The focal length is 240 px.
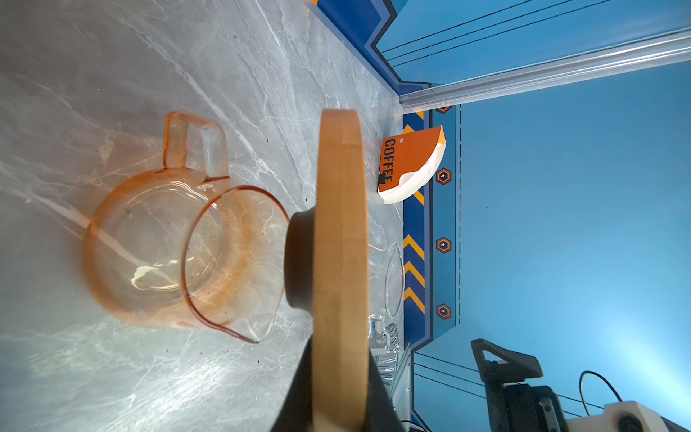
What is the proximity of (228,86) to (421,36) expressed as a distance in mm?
412

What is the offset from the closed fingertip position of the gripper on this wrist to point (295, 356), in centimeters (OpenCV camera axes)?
(-5.2, 12.2, 21.3)

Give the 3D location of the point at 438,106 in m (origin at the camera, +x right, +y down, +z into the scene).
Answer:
(0.302, -0.290, 0.715)

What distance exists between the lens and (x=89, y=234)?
14.4cm

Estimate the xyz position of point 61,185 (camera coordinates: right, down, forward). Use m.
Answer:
(-0.153, -0.013, 0.134)

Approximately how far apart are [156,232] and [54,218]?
0.163 feet

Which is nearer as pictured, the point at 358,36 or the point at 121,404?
the point at 121,404

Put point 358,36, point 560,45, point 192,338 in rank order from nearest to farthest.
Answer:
point 192,338, point 358,36, point 560,45

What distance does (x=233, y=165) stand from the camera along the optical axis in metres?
0.23

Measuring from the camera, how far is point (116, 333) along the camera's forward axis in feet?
0.51

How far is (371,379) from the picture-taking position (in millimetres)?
70

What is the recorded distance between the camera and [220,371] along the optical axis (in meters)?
0.22

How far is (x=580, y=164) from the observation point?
579mm

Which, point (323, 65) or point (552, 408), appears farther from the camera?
point (323, 65)

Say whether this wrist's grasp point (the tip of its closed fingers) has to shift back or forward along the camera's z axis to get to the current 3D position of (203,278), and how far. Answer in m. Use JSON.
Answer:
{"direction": "forward", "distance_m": 0.110}

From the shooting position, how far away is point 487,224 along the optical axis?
2.244 feet

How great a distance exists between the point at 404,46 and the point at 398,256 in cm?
48.2

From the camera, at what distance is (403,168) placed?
51.6 cm

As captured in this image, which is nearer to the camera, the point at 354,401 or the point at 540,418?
the point at 354,401

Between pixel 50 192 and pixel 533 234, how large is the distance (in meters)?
0.84

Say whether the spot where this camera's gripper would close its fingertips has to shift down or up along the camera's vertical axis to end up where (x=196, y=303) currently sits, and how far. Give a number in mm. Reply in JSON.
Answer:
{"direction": "down", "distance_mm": 20}

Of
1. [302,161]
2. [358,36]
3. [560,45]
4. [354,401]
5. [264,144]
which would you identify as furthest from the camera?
[560,45]

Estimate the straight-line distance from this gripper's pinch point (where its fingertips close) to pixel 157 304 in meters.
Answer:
0.15

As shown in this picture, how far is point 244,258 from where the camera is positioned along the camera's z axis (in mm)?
239

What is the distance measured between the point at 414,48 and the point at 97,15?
509 mm

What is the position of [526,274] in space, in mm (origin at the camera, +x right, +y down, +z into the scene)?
(506, 158, 646)

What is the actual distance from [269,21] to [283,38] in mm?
23
